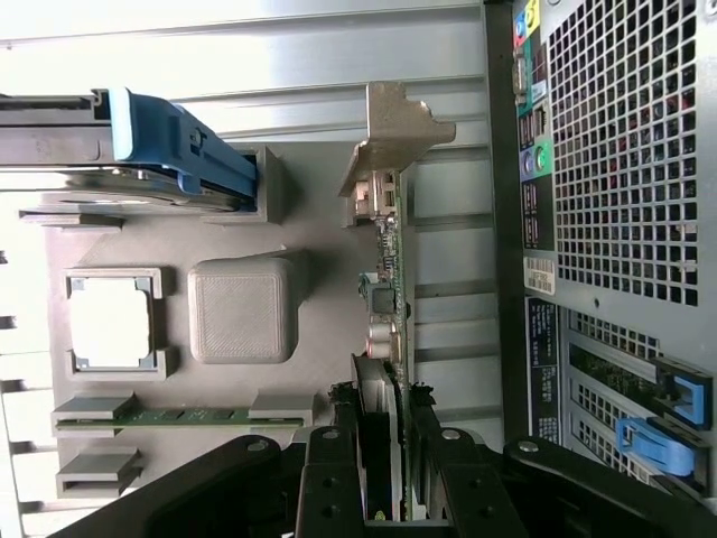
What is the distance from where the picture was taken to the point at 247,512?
0.093 m

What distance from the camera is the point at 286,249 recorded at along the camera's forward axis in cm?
25.4

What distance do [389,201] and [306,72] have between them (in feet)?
0.505

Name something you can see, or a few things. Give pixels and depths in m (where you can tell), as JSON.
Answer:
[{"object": "tray", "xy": [326, 224], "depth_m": 0.259}, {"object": "gpu", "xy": [387, 258]}]

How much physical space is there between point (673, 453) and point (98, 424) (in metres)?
0.264

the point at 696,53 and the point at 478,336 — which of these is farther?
the point at 478,336

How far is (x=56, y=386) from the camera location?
0.266 m

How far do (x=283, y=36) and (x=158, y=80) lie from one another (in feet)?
0.255

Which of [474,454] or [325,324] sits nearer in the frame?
[474,454]

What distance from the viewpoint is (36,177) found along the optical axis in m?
0.111

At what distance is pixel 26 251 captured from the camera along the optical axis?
0.264m

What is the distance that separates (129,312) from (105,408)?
0.182ft

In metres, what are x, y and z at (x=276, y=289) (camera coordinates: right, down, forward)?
(-0.022, 0.004, 0.120)

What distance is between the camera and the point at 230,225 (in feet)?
0.841

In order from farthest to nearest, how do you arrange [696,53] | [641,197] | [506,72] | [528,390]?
[528,390] > [506,72] > [641,197] > [696,53]

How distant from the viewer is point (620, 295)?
161 millimetres

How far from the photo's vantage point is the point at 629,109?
0.485ft

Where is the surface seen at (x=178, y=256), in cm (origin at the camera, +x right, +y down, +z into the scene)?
(-10.5, -1.1, 25.9)
